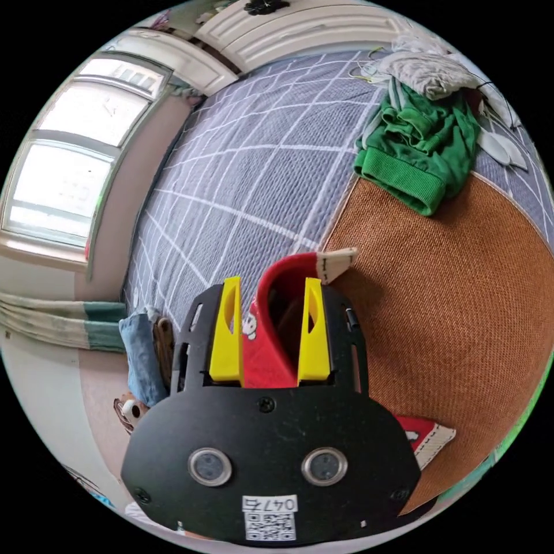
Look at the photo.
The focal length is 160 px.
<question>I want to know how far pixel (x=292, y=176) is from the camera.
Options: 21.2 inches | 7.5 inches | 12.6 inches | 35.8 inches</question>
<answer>12.6 inches</answer>
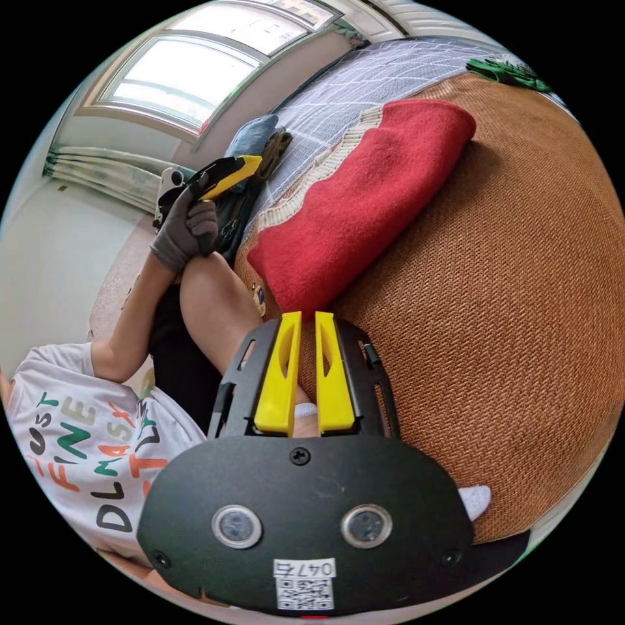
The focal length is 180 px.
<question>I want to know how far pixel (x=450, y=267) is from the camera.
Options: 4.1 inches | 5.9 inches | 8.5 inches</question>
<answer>5.9 inches</answer>
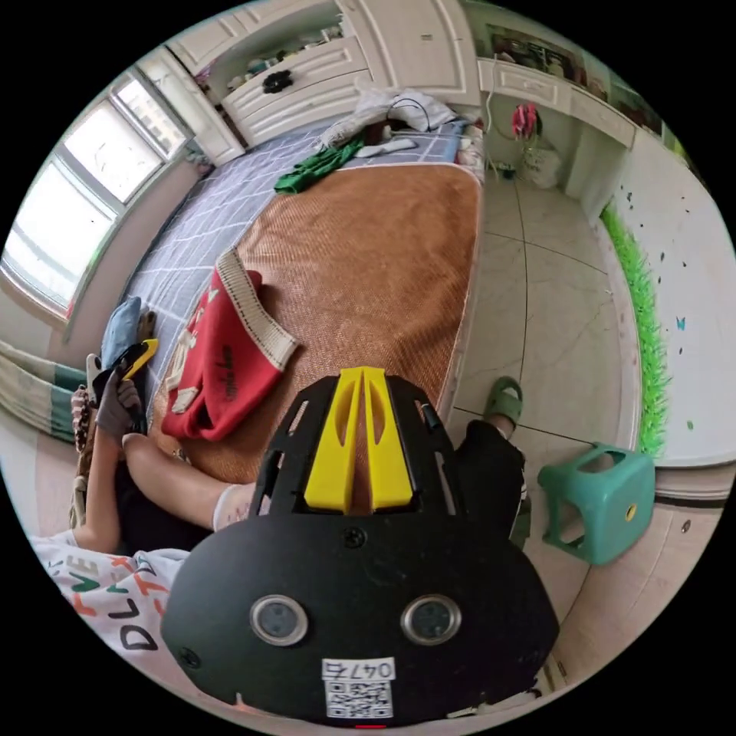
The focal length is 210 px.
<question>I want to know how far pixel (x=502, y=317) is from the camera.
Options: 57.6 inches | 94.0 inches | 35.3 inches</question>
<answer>35.3 inches</answer>
